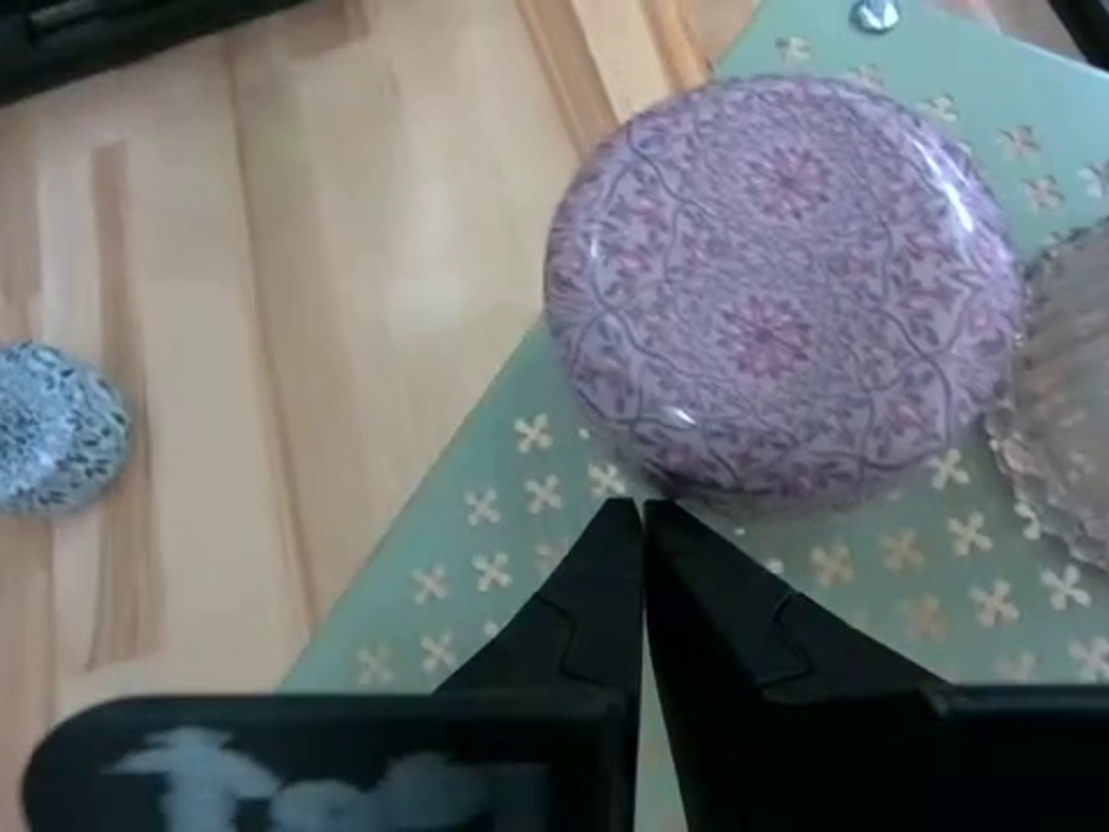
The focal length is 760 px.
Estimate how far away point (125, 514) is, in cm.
28.9
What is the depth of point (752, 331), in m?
0.101
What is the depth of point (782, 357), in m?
0.099
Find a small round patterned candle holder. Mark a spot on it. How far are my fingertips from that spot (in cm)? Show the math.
Where the fingertips would meet: at (659, 546), depth ≈ 10.9 cm
Small round patterned candle holder: at (28, 417), depth ≈ 26.2 cm
Forward = object depth − fingertip depth = 26.2 − 10.9 = 15.3 cm
Right of the fingertips ≈ -20.5 cm
Down from the fingertips ≈ -1.9 cm
Straight-line distance = √(forward² + right² + down²) = √(15.3² + (-20.5)² + (-1.9)²) = 25.7 cm
